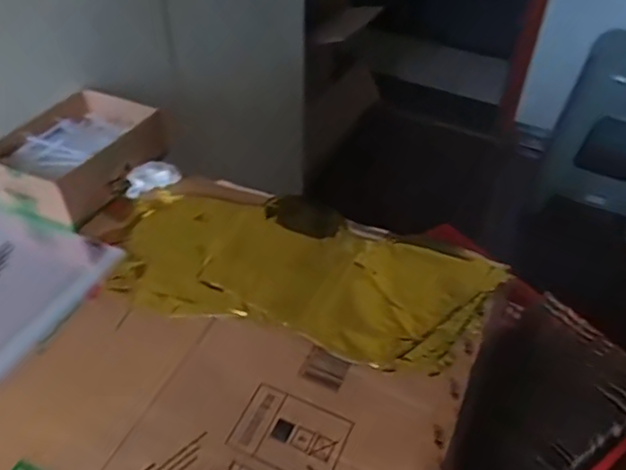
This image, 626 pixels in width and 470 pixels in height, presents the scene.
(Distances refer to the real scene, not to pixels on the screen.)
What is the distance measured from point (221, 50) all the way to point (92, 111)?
0.412 metres

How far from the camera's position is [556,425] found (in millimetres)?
811

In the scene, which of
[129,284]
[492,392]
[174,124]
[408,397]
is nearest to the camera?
[408,397]

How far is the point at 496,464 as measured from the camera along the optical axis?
2.448ft

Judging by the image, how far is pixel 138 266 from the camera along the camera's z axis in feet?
2.124

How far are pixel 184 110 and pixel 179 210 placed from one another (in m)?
0.550

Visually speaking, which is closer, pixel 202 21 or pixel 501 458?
pixel 501 458

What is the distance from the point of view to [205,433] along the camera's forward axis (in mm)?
493

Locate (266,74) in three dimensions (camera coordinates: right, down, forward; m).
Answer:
(-0.095, -0.330, 1.204)

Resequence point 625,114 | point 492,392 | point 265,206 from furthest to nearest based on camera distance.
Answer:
point 625,114
point 492,392
point 265,206

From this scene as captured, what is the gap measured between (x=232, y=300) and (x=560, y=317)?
1.958 ft

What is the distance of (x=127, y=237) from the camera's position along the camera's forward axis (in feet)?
2.197

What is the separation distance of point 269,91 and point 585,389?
0.818 metres

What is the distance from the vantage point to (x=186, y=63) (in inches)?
44.75

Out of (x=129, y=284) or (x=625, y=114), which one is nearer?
(x=129, y=284)

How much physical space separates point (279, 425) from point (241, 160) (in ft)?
2.846

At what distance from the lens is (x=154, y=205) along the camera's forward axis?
0.730 metres

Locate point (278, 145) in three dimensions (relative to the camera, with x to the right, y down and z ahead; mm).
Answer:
(-78, -200, 1312)

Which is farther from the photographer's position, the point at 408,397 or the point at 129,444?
the point at 408,397

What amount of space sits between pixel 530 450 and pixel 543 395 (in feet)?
0.347

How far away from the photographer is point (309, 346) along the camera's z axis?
56.4 centimetres

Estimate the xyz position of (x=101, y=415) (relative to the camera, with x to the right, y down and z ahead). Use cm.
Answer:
(-18.2, 15.6, 50.4)

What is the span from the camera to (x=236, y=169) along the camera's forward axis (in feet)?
4.303
